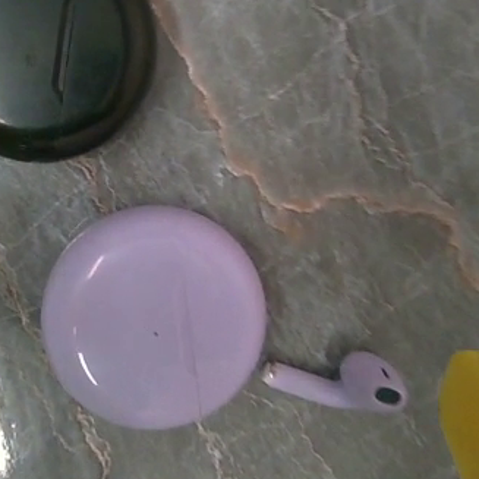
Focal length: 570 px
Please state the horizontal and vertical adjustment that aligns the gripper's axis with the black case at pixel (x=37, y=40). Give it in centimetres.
3 centimetres left / 4 centimetres up.
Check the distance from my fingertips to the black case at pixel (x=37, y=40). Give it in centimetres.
7 centimetres.
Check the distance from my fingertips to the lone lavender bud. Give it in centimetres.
7 centimetres.
